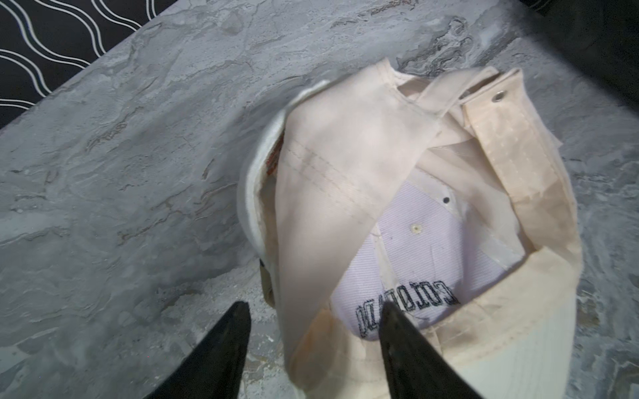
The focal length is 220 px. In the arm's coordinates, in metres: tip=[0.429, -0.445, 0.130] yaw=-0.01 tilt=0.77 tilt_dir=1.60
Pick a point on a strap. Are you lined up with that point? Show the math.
Strap: pixel (502, 145)
Spot straight below the gripper: (319, 287)
Gap right in the picture ≈ 0.144 m
Gap up in the picture ≈ 0.101 m
Picture right, in the arm's axes = (cos(yaw), sin(yaw)) = (cos(-0.01), sin(-0.01)) = (1.000, -0.010)
Picture up, in the arm's axes = (-sin(yaw), cos(yaw)) = (0.010, 1.000)
Move = gap right · picture right + gap up · picture up = 0.144 · (1.000, -0.010) + 0.101 · (0.010, 1.000) = (0.145, 0.100) m
New position = tip + move = (0.429, -0.445) + (0.145, 0.100) = (0.574, -0.345) m
Length of the move = √(0.145² + 0.100²) = 0.176 m
Lined up (within 0.02 m)? 0.176 ≥ 0.02, so no
